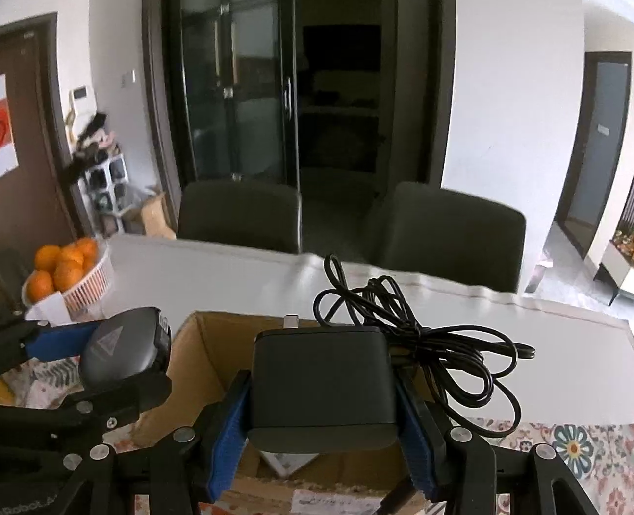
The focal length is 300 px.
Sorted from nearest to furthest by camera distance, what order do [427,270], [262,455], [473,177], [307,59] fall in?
[262,455] → [427,270] → [473,177] → [307,59]

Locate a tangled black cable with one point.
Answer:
(420, 348)

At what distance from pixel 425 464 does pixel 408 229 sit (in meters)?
0.714

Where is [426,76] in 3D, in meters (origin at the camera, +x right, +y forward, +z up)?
(0.510, 1.195, 0.889)

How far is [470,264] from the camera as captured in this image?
0.691 metres

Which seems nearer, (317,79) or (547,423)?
(547,423)

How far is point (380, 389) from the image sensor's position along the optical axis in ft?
0.309

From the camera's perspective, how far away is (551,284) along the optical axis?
1783 millimetres

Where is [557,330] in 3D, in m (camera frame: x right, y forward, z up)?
(0.470, 0.441, -0.123)

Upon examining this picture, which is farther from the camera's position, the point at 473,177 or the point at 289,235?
the point at 473,177

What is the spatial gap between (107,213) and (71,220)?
39.0cm

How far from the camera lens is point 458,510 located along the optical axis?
42 mm

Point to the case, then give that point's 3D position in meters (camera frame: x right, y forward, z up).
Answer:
(121, 348), at (-0.095, 0.118, -0.040)

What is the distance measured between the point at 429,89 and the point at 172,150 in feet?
4.849

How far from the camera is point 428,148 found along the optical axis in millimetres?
1277

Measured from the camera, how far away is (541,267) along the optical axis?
1.497 meters

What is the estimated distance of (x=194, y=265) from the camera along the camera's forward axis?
0.632 meters

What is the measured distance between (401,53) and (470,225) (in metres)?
1.043

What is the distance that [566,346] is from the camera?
1.327 ft

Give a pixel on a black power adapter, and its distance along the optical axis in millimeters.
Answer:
(322, 382), 98 millimeters
